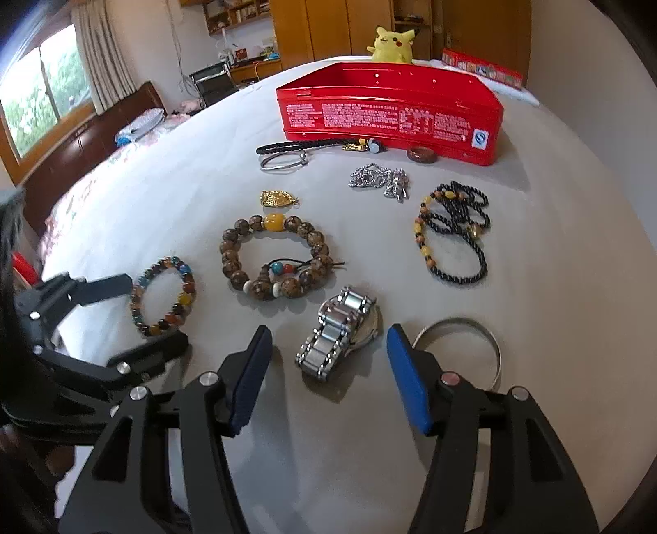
the depth move for the gold pendant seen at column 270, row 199 to reach the watch, relative to the camera, is closer
Vertical direction of the gold pendant from the watch in the frame: up
